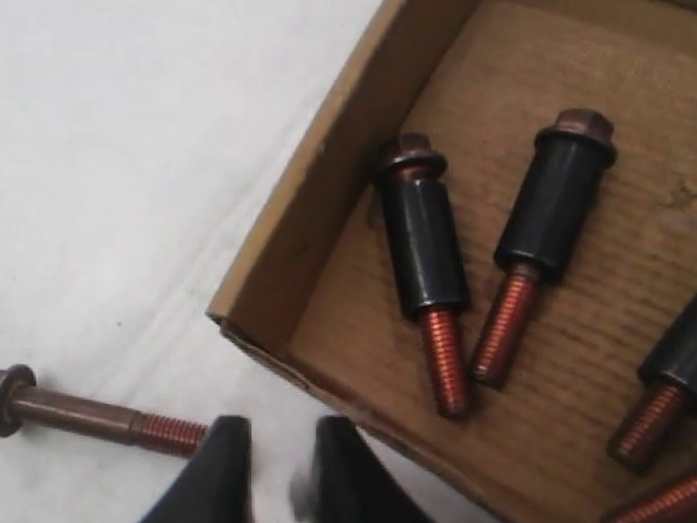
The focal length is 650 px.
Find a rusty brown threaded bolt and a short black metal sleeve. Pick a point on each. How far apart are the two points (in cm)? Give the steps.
Rusty brown threaded bolt: at (9, 399), depth ≈ 17.7 cm
Short black metal sleeve: at (556, 196), depth ≈ 16.2 cm
Difference across the image ≈ 15.2 cm
Depth difference = 17.7 - 16.2 = 1.5 cm
Total distance = sqrt(difference across the image^2 + depth difference^2) = sqrt(15.2^2 + 1.5^2) = 15.3 cm
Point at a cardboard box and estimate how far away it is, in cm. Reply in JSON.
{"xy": [474, 70], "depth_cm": 19.5}
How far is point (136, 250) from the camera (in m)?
0.200
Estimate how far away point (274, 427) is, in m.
0.174
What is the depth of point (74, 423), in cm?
17.6
